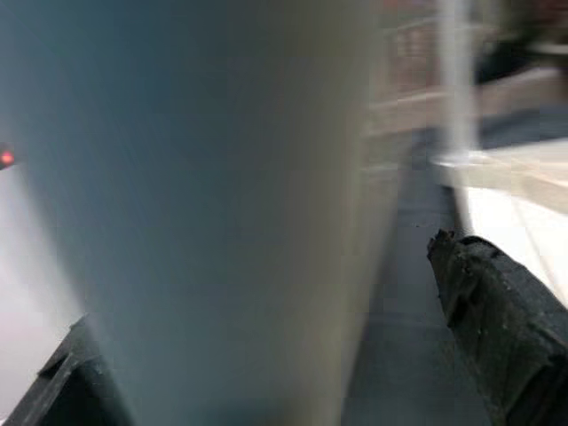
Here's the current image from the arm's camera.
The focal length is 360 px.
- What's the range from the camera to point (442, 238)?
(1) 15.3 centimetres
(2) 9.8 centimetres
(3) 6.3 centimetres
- 2
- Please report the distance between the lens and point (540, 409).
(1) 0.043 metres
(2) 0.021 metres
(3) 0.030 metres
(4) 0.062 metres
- 4
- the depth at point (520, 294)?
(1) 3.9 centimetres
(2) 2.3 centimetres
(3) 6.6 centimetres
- 3
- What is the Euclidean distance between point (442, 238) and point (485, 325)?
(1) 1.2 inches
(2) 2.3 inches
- 1
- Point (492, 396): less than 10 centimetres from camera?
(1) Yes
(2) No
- 1
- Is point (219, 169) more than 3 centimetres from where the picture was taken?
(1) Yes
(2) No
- 1
